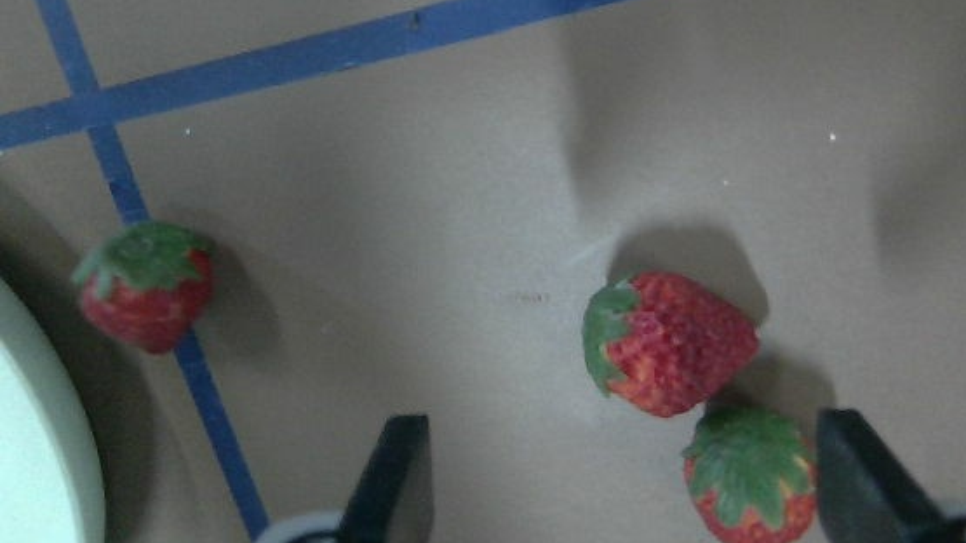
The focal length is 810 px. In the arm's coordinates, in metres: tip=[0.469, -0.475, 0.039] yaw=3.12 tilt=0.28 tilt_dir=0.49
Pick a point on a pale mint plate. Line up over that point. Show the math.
Pale mint plate: at (60, 435)
Going straight down, the gripper lands at: (633, 405)
Error right in the image ≈ -0.162 m
Error up in the image ≈ -0.031 m
Image right, in the arm's axes = (cos(yaw), sin(yaw)) = (cos(3.12), sin(3.12)) = (-1.000, 0.022)
Image up, in the arm's axes = (-sin(yaw), cos(yaw)) = (-0.022, -1.000)
Move = error right · image right + error up · image up = -0.162 · (-1.000, 0.022) + (-0.031) · (-0.022, -1.000) = (0.163, 0.027) m
New position = tip + move = (0.469, -0.475) + (0.163, 0.027) = (0.632, -0.448) m
Length of the move = √(0.163² + 0.027²) = 0.165 m
Already lined up (within 0.02 m)? 0.165 ≥ 0.02, so no
